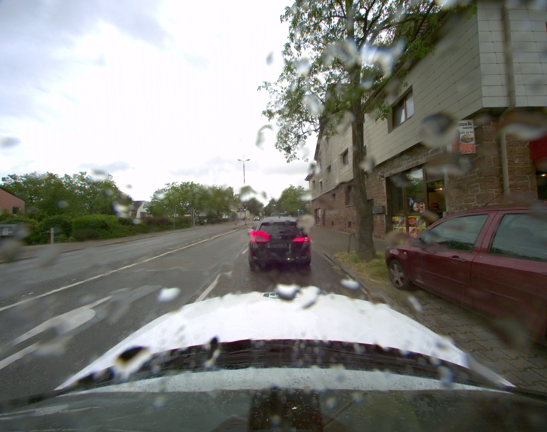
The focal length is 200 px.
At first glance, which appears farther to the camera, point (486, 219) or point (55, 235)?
point (55, 235)

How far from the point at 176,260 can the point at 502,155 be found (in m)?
9.90

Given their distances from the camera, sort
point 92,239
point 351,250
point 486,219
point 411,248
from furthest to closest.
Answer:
point 92,239, point 351,250, point 411,248, point 486,219

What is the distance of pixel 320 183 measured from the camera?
21.6 metres

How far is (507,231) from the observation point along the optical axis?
2.28m

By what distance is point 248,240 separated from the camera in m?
5.61

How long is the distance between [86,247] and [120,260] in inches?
319

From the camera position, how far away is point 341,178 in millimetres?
15047

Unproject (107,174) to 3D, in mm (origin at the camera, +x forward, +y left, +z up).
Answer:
(55889, 46380, 10975)

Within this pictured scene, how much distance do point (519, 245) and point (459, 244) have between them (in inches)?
20.3

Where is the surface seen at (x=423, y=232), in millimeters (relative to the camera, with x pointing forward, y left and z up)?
(3297, -2361, -287)

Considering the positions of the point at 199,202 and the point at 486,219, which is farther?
the point at 199,202

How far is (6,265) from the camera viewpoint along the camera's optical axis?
8.26 m

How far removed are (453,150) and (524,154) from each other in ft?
5.96

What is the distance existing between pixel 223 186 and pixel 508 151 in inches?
2218

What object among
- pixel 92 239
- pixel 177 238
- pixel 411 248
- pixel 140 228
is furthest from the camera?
pixel 140 228

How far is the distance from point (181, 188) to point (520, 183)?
189ft

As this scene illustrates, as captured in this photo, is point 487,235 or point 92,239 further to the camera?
point 92,239

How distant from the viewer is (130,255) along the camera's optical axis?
28.4 feet

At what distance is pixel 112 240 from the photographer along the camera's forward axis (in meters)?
17.0

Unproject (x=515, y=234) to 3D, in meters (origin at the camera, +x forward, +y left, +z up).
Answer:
(2.29, -2.67, -0.22)

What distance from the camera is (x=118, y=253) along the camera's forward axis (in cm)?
942

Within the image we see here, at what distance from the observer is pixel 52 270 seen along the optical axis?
6.41m
